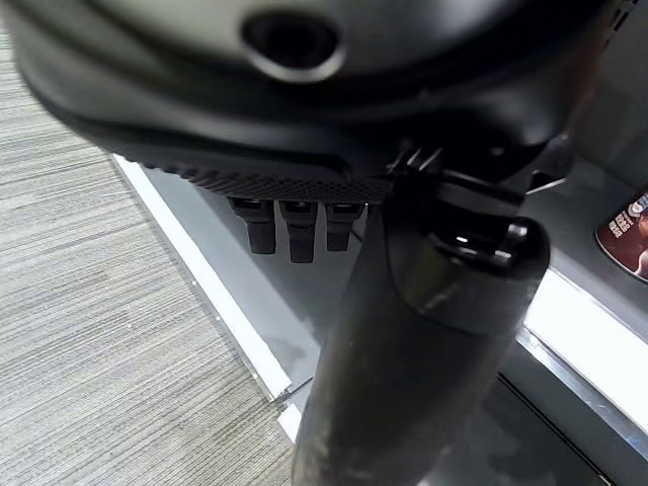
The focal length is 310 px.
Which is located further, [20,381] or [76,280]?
[76,280]

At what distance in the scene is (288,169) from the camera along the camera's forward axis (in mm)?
62

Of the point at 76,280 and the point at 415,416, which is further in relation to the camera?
the point at 76,280

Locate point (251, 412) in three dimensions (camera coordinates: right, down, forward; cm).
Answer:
(-15.4, 28.0, 54.4)

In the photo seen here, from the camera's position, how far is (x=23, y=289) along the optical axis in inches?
23.08

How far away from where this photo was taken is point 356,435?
0.248ft

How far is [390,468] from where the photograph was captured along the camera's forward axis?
0.252 ft

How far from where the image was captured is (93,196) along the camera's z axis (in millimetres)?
717

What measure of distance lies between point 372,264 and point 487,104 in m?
0.034

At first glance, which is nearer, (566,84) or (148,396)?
(566,84)

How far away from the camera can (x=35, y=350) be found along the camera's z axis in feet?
1.768

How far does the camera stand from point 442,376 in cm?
6.2

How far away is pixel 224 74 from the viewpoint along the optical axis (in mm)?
45

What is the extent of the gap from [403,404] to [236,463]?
1.843 ft

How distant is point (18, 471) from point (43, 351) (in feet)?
0.614

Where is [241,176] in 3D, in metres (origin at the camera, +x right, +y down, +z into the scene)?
(-0.022, -0.018, 0.070)

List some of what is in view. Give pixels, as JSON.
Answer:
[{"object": "dark red pack", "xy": [628, 234]}]

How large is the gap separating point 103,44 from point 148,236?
0.761m
